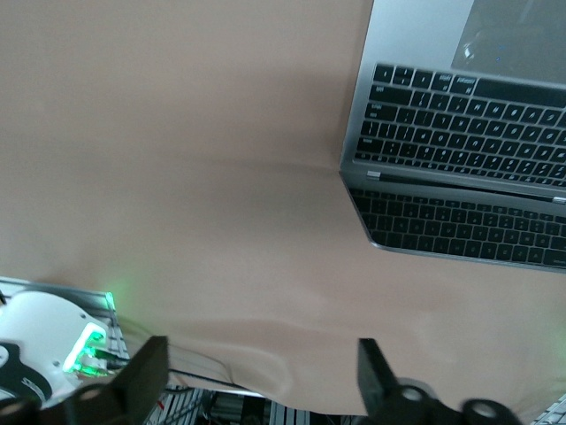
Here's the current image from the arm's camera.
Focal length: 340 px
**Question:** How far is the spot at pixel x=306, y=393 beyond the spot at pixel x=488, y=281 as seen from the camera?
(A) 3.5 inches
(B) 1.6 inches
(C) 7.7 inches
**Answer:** C

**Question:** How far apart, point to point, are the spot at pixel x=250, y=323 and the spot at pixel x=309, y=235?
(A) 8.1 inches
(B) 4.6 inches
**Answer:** A

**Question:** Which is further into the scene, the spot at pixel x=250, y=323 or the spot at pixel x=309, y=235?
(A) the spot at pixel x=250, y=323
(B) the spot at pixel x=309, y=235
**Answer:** A

